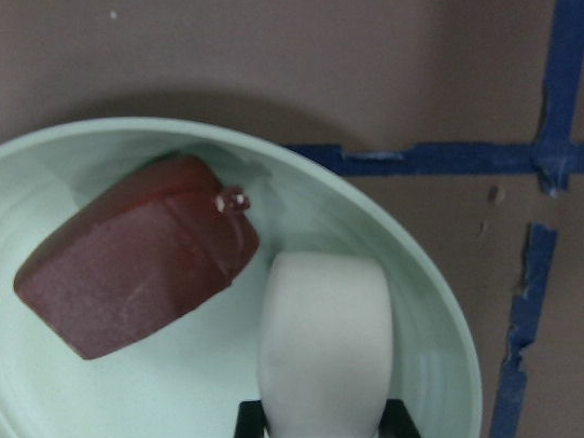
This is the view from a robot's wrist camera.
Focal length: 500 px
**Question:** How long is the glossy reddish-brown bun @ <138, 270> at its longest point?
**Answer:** 0.062 m

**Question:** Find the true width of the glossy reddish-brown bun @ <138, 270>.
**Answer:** 0.038 m

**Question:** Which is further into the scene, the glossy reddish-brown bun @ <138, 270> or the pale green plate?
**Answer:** The pale green plate

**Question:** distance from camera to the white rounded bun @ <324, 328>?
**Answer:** 0.133 m

